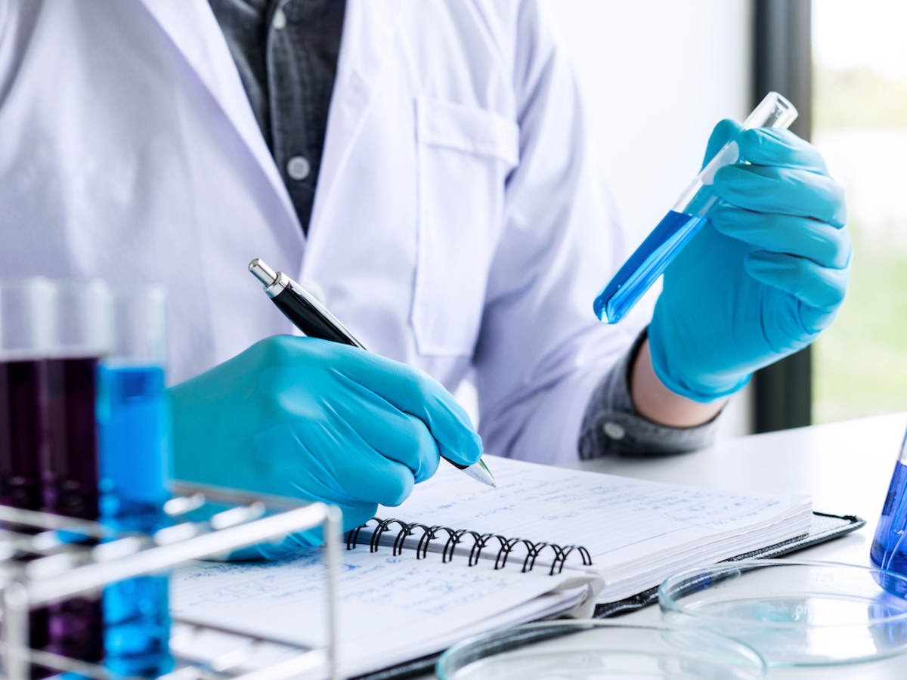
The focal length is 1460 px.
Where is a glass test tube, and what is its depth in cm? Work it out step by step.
Location: (74, 444)
Opposite edges: (72, 656), (77, 281)
Size in pixels = sqrt((77 - 72)**2 + (656 - 281)**2) = 375 px
True size ~ 11.2 cm
Distance from the camera = focal length * true size / size in pixels = 1460 * 11.2 / 375 = 43.6 cm
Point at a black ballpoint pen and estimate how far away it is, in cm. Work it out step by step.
Location: (326, 330)
Opposite edges: (252, 261), (493, 484)
Size in pixels = sqrt((493 - 252)**2 + (484 - 261)**2) = 328 px
True size ~ 14.5 cm
Distance from the camera = focal length * true size / size in pixels = 1460 * 14.5 / 328 = 64.5 cm
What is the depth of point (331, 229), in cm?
89.8
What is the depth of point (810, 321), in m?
0.791
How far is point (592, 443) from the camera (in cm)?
90.2
